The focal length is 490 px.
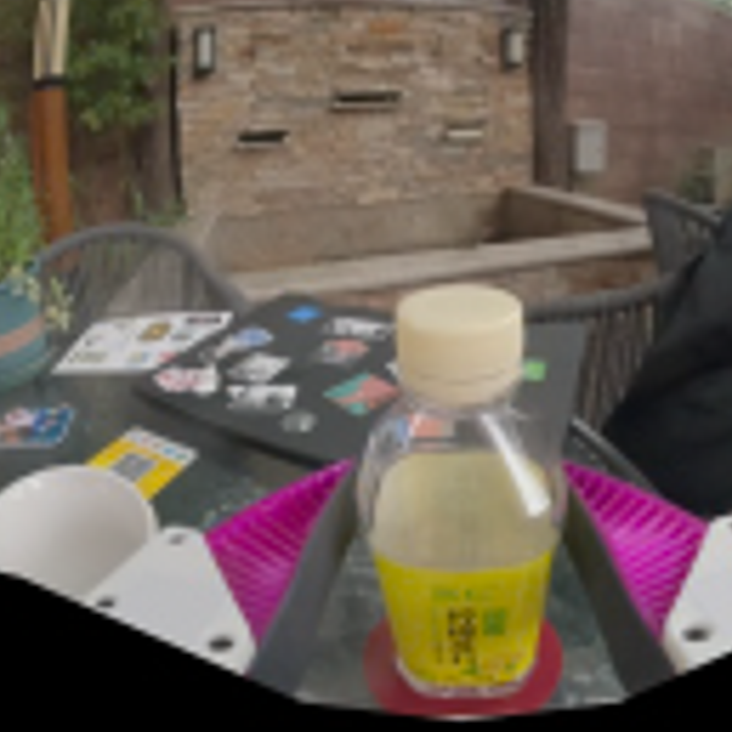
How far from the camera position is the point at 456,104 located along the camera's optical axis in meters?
3.096

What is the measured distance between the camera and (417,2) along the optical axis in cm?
272.4

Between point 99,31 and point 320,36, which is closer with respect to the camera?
point 99,31

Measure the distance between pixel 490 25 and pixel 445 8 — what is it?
373mm

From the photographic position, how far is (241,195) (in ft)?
10.124

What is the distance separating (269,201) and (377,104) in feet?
3.204

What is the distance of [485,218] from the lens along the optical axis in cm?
347.0

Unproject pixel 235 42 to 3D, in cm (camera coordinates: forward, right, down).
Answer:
(264.1, -95.6, -200.3)

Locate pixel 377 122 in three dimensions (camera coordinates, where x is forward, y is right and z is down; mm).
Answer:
(3053, 32, -1622)

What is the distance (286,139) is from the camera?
2990 mm

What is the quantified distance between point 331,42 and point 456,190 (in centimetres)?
138.8

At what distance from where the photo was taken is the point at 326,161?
10.191ft

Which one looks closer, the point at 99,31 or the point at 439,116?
the point at 99,31

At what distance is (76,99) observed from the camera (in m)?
2.105

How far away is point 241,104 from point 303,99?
1.384 feet

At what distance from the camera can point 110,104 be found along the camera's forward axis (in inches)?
86.70

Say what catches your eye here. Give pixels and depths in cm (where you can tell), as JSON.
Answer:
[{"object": "white bowl", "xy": [59, 530]}, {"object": "white sheet", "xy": [139, 343]}, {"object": "clear plastic bottle", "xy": [462, 519]}, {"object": "brick outdoor fireplace", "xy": [354, 104], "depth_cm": 297.1}, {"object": "pale cream cap", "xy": [462, 343]}]
